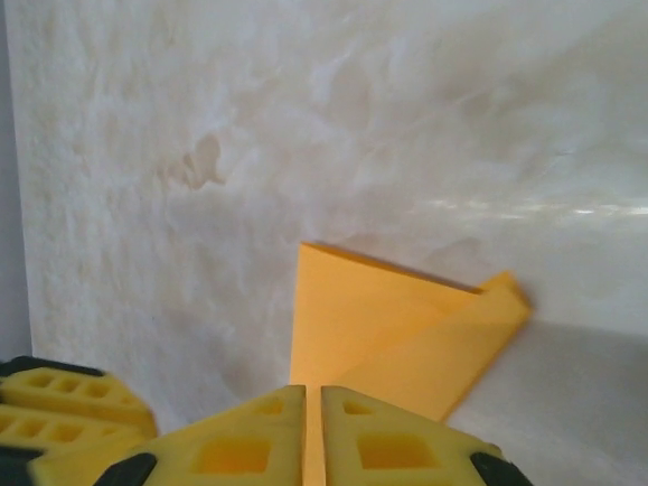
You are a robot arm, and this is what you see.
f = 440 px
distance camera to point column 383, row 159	148 millimeters
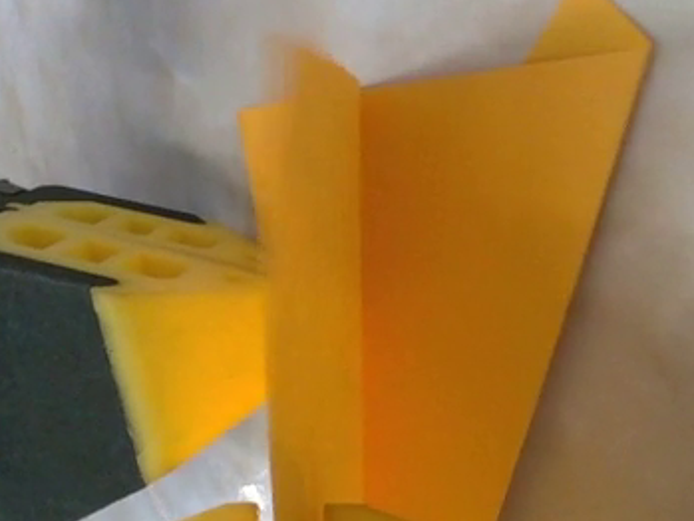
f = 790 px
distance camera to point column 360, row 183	127 millimeters
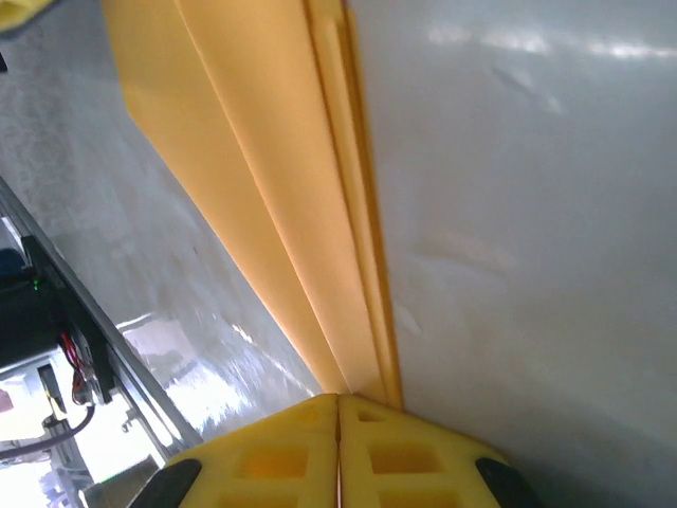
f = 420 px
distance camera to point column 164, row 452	249 millimeters
